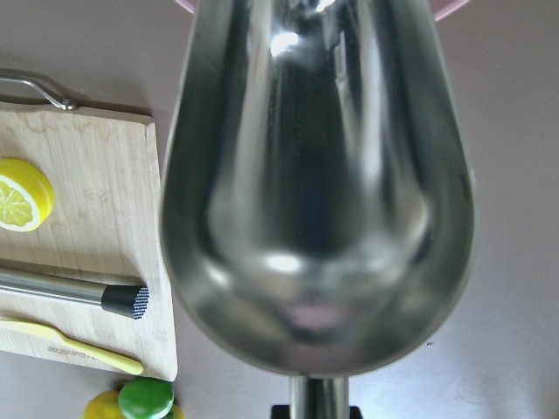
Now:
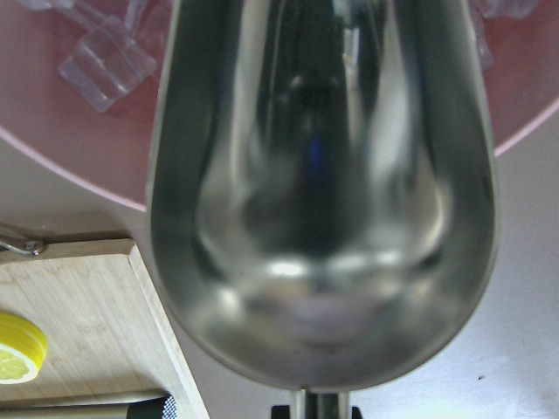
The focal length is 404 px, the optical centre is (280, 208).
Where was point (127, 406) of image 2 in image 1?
[105, 286]
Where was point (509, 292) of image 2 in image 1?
hidden
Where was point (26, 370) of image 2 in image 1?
[30, 218]
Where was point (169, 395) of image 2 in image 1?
[145, 286]
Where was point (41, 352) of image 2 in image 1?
[47, 206]
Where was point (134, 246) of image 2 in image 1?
[153, 123]
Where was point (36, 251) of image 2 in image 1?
[69, 107]
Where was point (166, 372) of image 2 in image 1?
[148, 260]
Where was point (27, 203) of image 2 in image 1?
[74, 63]
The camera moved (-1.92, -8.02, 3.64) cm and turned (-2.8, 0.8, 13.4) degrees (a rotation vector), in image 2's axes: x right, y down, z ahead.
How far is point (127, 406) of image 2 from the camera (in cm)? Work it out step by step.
In image 1: (105, 286)
Lens distortion: small
With the camera's turn undone = (105, 286) rotated by (2.8, -0.8, -13.4) degrees = (121, 305)
Shift in y = 305 - 406 = -101 px
Pixels from centre = 305 - 208 = 97 px
Depth = (focal length × move down - pixels from centre × move ahead) / shift = (404 × (-8.02) - 97 × 3.64) / (-101) = (-3240.08 - 353.08) / (-101) = -3593.16 / (-101) = 35.6 cm
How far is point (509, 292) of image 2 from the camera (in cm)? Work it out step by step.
In image 1: hidden, so can't triangulate
Depth ≈ 31.0 cm
